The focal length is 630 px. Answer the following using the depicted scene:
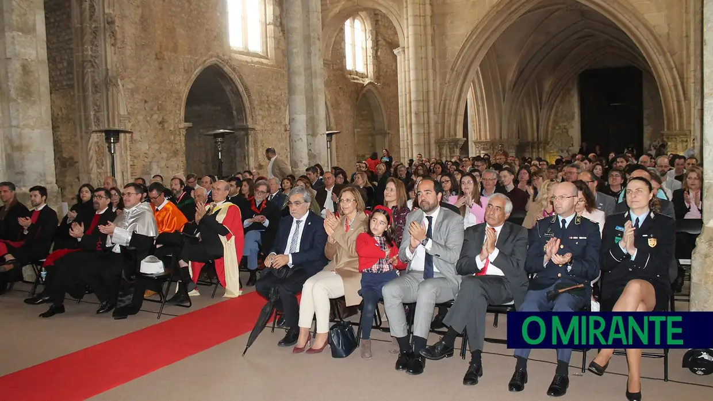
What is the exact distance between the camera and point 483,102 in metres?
24.1

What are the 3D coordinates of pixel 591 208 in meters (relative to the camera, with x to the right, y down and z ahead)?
(2.00, 0.07, 5.32)

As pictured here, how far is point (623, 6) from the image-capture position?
1644 centimetres

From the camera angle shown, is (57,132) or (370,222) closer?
(370,222)

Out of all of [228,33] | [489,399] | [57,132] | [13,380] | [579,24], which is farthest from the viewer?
[579,24]

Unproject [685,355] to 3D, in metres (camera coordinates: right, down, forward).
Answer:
(2.31, 1.09, 4.39)

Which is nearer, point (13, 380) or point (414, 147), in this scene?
point (13, 380)

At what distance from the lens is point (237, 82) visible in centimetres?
1791

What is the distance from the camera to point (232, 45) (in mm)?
18344

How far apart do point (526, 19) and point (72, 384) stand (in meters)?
20.7

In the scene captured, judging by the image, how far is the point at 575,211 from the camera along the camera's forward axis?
4836 millimetres

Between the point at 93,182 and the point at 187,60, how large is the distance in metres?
4.27

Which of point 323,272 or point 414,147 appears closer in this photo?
point 323,272

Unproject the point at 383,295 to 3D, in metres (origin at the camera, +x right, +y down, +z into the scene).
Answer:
(0.21, 0.74, 4.85)

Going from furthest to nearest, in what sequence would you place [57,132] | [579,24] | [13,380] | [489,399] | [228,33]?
[579,24]
[228,33]
[57,132]
[13,380]
[489,399]

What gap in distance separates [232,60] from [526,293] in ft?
48.0

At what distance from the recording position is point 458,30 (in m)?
18.3

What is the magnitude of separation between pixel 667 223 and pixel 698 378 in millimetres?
1072

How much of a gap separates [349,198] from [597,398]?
2.59 meters

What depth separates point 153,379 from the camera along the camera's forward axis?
4.70 metres

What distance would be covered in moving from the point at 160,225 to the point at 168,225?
9cm

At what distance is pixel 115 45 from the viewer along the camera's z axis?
558 inches

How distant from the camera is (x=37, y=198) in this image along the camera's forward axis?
7.79 m
